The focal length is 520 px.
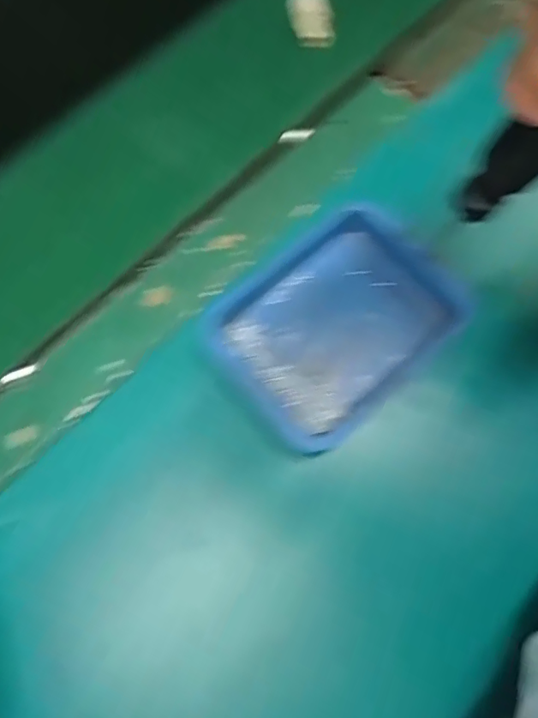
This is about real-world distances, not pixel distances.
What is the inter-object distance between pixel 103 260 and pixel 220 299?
0.158m

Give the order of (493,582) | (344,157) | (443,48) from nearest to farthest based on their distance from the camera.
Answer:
(493,582)
(344,157)
(443,48)

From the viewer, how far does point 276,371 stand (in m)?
0.356

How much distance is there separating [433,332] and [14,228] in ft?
1.161

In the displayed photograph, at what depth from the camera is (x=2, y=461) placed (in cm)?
33.4

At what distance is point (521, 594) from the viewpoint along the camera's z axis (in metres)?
0.355

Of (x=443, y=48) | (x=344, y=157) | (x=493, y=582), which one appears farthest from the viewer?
(x=443, y=48)

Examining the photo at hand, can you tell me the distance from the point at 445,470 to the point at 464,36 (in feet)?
1.177

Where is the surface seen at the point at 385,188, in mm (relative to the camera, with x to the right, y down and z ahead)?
(86, -126, 384)

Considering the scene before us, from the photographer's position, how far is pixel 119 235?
0.460m

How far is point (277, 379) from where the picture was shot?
0.354 metres

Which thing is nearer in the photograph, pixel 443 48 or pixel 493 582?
pixel 493 582

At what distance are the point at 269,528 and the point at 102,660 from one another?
0.437 feet

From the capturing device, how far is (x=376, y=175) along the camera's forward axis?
0.393 metres

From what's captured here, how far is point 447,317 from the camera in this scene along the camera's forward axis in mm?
357

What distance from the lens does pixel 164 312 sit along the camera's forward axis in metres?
0.364

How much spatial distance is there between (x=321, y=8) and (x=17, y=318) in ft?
1.232

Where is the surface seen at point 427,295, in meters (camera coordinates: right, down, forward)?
(0.111, -0.044, 0.365)

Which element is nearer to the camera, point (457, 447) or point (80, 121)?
point (457, 447)

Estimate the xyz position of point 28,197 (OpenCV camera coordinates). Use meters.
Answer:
(-0.204, -0.137, 0.437)

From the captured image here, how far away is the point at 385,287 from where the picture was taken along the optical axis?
37.2 cm

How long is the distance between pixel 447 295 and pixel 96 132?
301 millimetres
